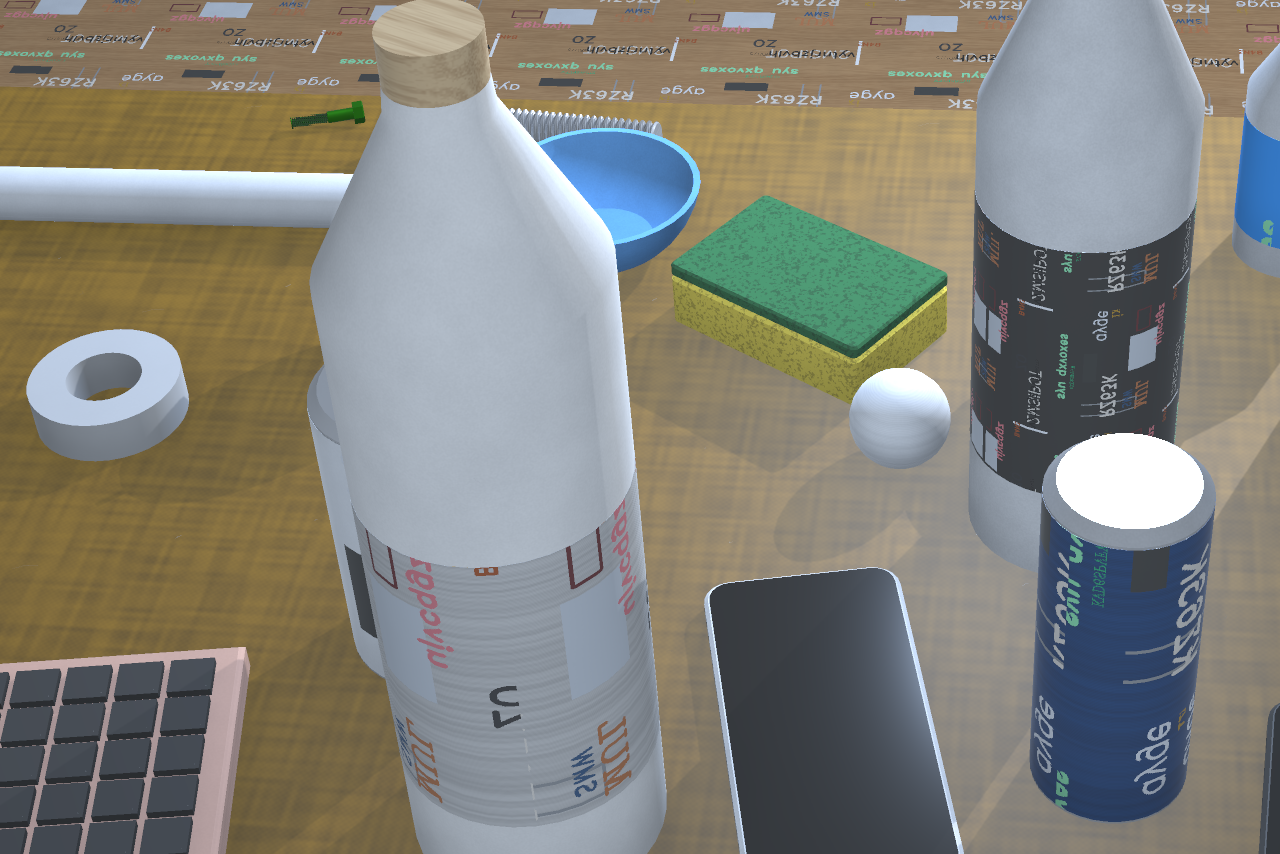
The bottle at [491, 463] has a depth from the camera of 69.3 centimetres.
The bolt at [333, 116] has a depth from the camera of 119.1 centimetres.
Measured in 3D, the distance from the bottle at [491, 463] to the surface at [779, 248] is 37.0 centimetres.
The distance between the lens and the can at [1118, 625] is 76.3 centimetres.
The segment joining the can at [1118, 625] and the surface at [618, 366] has a length of 18.2 centimetres.
